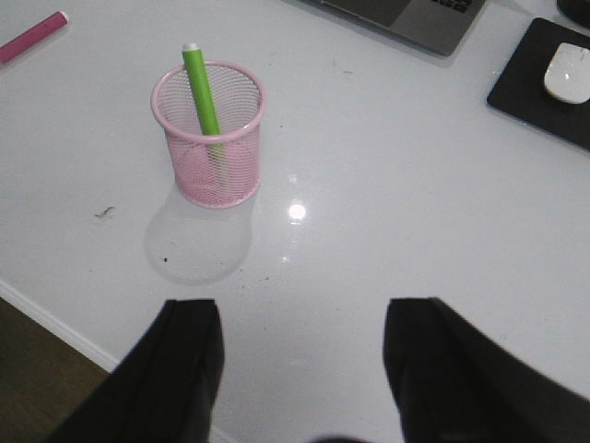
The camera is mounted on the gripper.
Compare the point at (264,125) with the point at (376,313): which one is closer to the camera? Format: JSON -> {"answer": "point at (376,313)"}
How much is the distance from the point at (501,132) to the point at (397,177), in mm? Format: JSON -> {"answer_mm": 139}
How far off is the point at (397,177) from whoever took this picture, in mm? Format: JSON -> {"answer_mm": 455}
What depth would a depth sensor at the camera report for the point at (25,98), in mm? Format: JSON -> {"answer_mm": 480}
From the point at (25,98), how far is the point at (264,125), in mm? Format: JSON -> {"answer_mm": 251}
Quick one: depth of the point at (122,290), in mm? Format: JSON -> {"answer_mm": 375}
